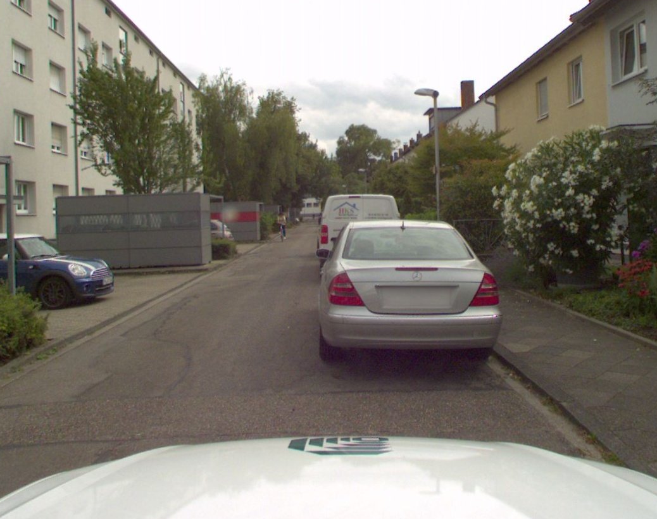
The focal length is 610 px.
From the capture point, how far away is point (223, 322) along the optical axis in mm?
8906

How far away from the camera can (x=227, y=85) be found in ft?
158

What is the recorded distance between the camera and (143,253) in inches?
754

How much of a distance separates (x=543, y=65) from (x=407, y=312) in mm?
15803

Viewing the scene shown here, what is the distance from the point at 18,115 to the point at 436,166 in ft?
57.1

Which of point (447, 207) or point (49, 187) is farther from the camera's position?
point (49, 187)

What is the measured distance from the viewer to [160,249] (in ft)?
62.8

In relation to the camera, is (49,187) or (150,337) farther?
(49,187)

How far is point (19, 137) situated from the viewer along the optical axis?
25.0 meters

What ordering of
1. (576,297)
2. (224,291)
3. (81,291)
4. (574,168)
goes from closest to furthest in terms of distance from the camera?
(576,297) → (574,168) → (81,291) → (224,291)

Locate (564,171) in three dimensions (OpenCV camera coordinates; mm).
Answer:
(3575, -1335, 9209)

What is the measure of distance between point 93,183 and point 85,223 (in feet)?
47.2

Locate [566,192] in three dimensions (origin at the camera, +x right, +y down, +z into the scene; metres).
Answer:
(3.45, -0.97, 8.82)

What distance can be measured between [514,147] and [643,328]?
43.8 feet

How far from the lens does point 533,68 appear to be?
1938cm

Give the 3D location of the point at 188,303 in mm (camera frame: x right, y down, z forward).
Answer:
(-2533, 755, 11248)

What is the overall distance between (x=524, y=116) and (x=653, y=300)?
1538 cm

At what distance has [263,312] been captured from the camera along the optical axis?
9527mm

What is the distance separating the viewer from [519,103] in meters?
21.1

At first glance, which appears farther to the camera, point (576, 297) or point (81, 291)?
point (81, 291)

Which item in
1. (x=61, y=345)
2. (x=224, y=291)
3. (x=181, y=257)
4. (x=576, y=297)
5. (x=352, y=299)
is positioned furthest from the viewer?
(x=181, y=257)

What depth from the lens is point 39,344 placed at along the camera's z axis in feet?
24.4

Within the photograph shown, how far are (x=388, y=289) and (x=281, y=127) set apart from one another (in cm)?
4363
